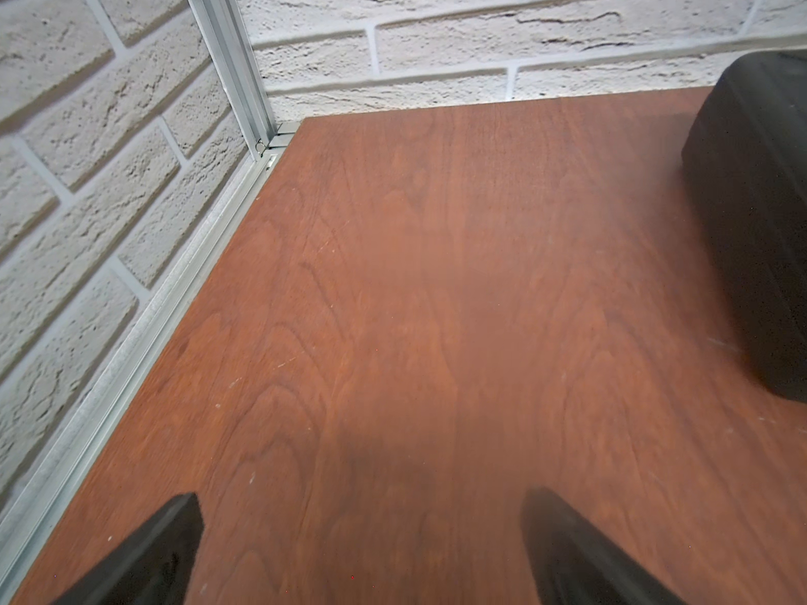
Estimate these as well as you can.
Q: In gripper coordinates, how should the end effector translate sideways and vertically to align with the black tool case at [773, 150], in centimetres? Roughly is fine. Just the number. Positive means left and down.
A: (-19, -8)
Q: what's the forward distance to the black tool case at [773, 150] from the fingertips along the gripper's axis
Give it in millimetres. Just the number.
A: 115
